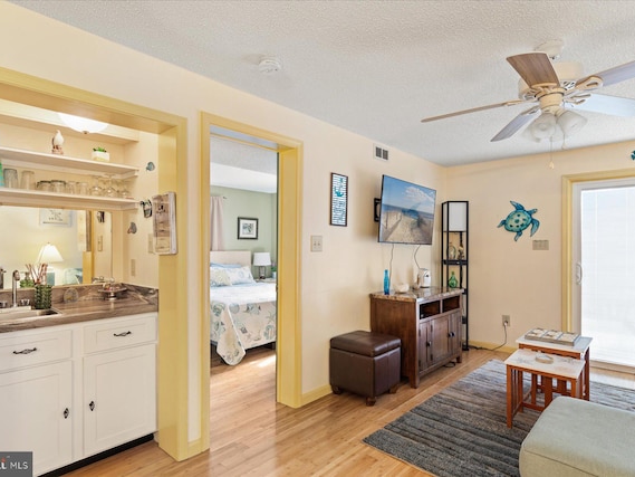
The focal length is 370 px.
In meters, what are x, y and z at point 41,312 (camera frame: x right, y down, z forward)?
(-1.75, 0.47, 2.36)

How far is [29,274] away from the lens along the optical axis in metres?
2.59

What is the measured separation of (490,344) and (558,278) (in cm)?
114

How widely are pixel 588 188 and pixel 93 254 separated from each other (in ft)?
16.4

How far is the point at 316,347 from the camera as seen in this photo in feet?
10.5

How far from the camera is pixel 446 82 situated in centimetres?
247

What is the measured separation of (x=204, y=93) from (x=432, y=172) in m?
3.33

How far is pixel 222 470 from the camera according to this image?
216cm

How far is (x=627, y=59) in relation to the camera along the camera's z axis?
2.19 m

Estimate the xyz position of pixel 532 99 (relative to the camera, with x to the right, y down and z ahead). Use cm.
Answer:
(114, -74, 201)

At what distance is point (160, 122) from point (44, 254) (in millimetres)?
1429

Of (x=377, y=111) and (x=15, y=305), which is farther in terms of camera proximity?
(x=377, y=111)

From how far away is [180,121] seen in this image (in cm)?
227

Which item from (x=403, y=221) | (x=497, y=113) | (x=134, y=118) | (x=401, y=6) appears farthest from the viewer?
(x=403, y=221)

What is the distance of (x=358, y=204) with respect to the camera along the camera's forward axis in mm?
3666

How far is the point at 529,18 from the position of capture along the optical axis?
5.81ft

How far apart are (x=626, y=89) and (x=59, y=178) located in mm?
4041

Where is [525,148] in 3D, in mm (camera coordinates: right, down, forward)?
(2278, -994, 4145)

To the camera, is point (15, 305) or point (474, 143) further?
point (474, 143)

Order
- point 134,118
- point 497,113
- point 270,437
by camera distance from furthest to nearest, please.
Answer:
point 497,113 > point 270,437 > point 134,118

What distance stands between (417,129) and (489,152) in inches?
54.0

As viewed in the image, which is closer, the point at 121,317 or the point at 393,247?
the point at 121,317

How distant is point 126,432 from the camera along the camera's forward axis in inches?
89.6
